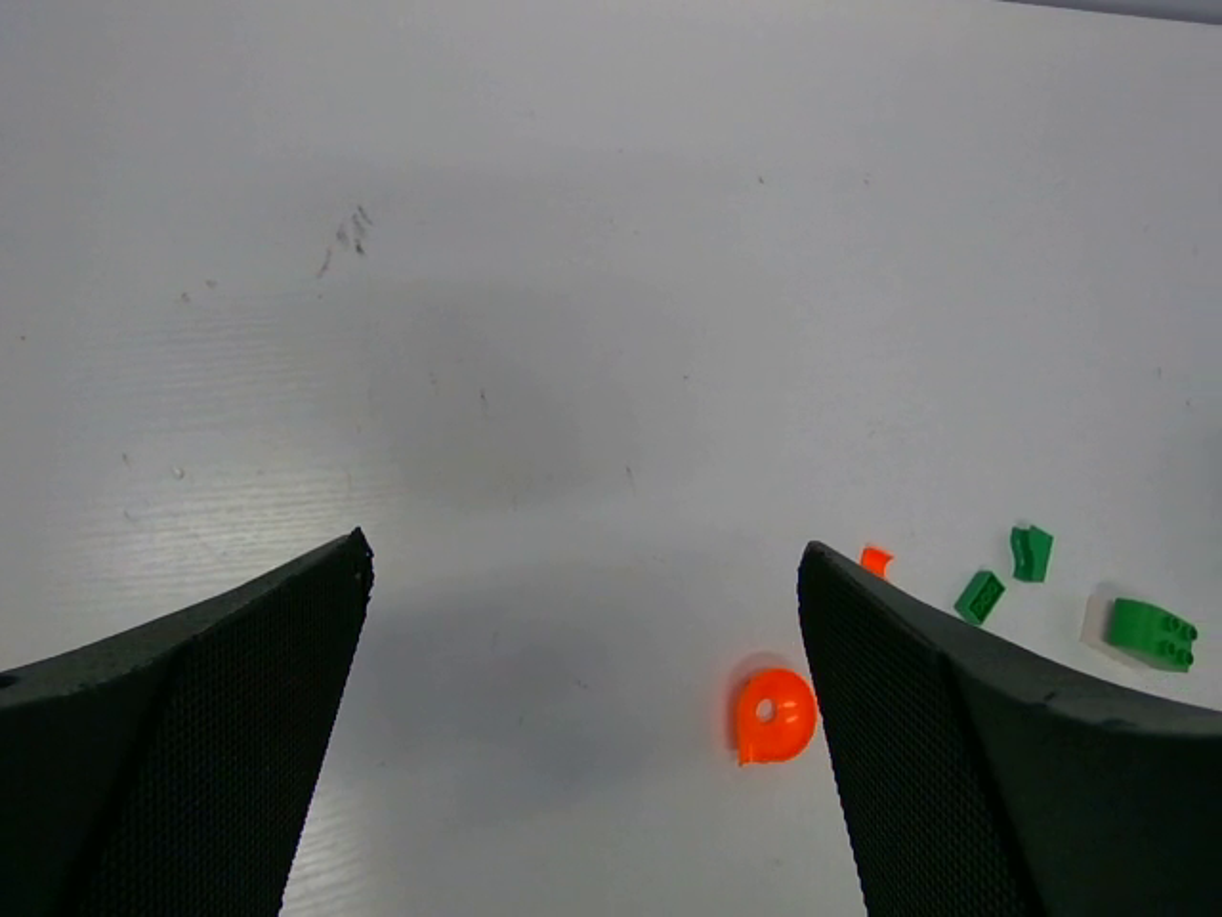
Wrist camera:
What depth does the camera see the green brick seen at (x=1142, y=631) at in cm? I'd say 46.4 cm.
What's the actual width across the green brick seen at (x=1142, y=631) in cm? 3.5 cm or so.
